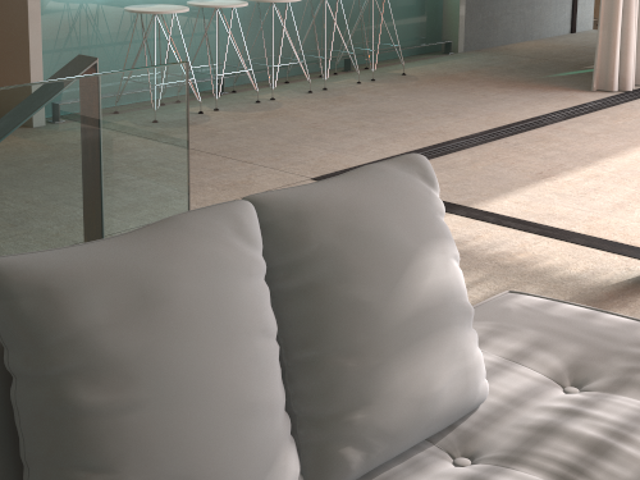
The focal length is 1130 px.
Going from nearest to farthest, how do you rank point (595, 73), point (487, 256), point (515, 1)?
point (487, 256)
point (595, 73)
point (515, 1)

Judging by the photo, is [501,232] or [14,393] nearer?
[14,393]

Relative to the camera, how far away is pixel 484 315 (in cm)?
266

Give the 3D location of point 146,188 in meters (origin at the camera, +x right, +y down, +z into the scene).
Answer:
(-0.37, -0.11, 2.43)

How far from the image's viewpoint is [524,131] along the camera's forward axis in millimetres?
6392

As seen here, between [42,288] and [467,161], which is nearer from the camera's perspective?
[42,288]

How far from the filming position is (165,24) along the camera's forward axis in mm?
6601

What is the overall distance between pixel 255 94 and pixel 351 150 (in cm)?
164

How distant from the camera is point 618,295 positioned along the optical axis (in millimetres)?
3875

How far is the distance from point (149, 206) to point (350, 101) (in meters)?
4.74

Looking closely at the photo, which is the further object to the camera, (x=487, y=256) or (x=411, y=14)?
(x=411, y=14)

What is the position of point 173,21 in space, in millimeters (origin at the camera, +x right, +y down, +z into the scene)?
(-921, -1372, 7051)

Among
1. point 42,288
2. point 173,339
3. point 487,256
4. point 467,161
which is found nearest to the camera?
point 42,288

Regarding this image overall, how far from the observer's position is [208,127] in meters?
6.33

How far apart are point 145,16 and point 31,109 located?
4863 mm

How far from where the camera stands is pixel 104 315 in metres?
1.54

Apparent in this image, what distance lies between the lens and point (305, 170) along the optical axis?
214 inches

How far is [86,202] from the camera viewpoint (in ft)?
7.62

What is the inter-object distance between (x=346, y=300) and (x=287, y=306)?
98 millimetres

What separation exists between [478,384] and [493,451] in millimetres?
130

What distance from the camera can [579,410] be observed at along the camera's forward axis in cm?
215

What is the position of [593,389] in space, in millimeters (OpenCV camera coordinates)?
(550, 299, 2297)

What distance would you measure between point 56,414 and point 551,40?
29.6 feet
